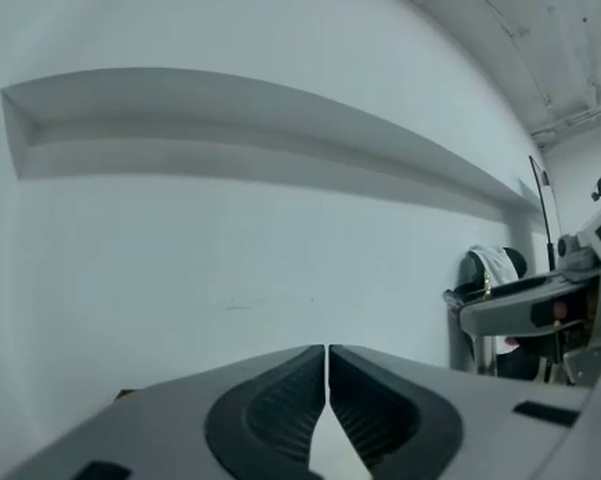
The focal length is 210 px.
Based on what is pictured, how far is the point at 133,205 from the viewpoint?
1.275 ft

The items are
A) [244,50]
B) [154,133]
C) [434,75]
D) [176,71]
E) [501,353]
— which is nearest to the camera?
[176,71]

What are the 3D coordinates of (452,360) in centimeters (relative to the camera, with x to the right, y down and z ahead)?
(63.9, 52.7, 68.9)

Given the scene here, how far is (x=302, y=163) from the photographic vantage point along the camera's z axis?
547mm

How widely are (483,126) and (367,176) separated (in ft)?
2.829

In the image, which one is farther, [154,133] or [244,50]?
[154,133]

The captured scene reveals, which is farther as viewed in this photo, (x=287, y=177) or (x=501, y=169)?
(x=501, y=169)

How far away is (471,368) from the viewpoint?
0.751 metres

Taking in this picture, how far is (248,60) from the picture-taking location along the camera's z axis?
34.5cm

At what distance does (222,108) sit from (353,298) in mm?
583

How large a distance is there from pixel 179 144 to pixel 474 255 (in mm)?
1111

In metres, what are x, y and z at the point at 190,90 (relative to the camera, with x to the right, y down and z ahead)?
(-0.236, -0.309, 0.359)

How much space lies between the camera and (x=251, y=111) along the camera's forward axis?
1.460 feet

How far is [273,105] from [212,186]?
231mm

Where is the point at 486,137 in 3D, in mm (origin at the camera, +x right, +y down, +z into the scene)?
(944, -534, 765)

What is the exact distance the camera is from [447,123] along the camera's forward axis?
600 mm

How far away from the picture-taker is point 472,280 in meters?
0.704

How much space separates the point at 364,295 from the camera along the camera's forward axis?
563 millimetres

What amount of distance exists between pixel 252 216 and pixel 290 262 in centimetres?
13.9

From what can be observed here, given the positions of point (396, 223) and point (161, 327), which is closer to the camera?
point (161, 327)

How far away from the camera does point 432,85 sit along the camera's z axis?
618 millimetres

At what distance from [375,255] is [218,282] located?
436 millimetres

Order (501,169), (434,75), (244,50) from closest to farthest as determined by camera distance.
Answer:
(244,50), (434,75), (501,169)
